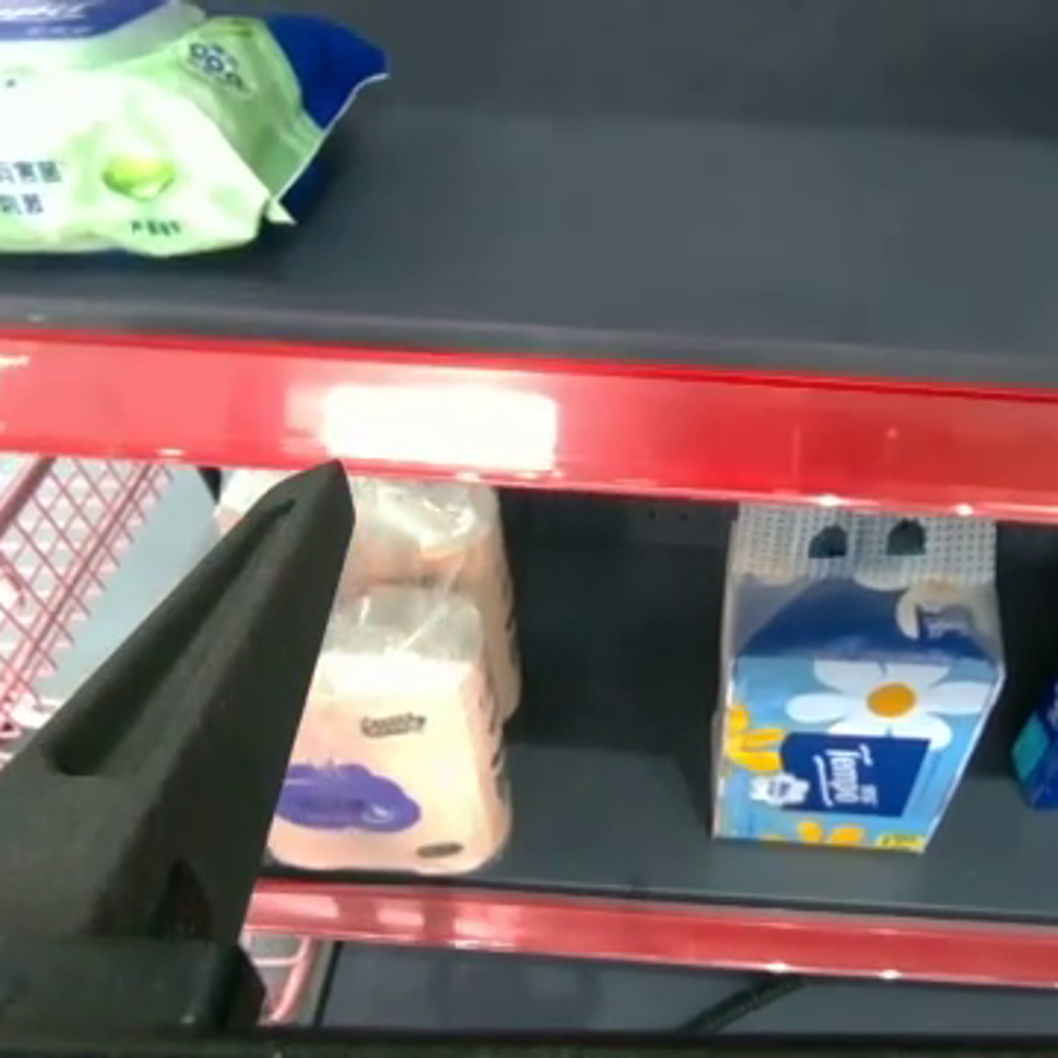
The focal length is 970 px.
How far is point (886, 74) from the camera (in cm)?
40.6
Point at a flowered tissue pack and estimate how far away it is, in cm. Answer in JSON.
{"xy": [862, 636], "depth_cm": 47.1}
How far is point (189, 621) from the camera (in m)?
0.10
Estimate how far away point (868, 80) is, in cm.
40.3
